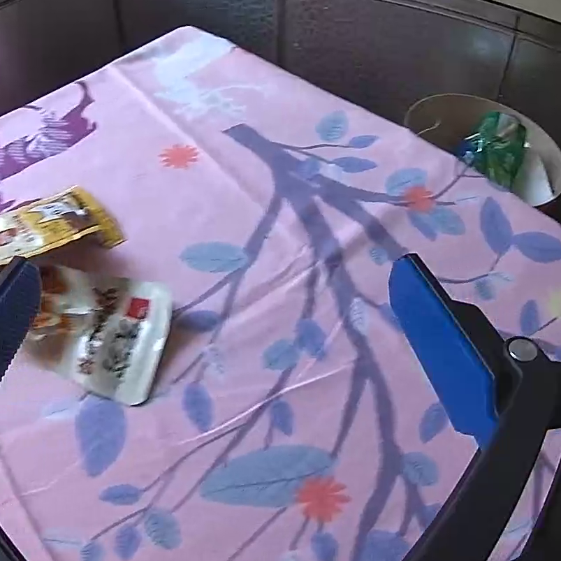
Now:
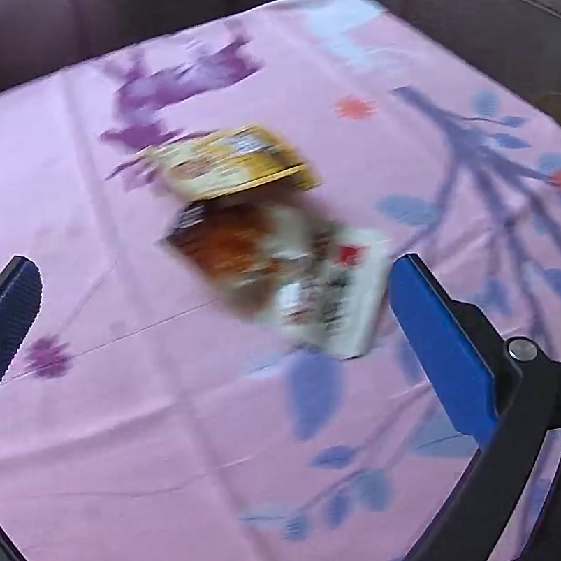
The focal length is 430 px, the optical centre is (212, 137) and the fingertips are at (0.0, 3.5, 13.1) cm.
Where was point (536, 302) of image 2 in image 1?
[364, 341]
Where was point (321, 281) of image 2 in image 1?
[105, 334]
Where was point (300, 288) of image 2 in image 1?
[87, 341]
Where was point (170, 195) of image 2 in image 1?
out of view
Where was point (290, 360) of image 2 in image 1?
[81, 405]
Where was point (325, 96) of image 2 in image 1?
[151, 148]
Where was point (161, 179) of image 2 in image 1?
out of view
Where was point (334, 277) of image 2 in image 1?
[125, 328]
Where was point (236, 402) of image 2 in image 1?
[34, 440]
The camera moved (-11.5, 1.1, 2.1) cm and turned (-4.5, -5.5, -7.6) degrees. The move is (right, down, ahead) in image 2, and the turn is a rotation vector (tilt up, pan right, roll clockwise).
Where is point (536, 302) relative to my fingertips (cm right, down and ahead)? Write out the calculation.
Same point in image 1: (364, 341)
Lens distortion: too large to triangulate
Depth ≈ 20.7 cm
Right of the camera ≈ 21.3 cm
Down from the camera ≈ 10.8 cm
Offset = (right, down, depth) − fingertips = (21.3, 10.8, 20.7) − (0.0, 3.5, 13.1) = (21.3, 7.3, 7.6) cm
Between the fingers? no
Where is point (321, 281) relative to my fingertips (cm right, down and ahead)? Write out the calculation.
Same point in image 1: (105, 334)
Lens distortion: too large to triangulate
Depth ≈ 22.7 cm
Right of the camera ≈ 6.1 cm
Down from the camera ≈ 8.1 cm
Offset = (right, down, depth) − fingertips = (6.1, 8.1, 22.7) − (0.0, 3.5, 13.1) = (6.1, 4.6, 9.6) cm
Between the fingers? no
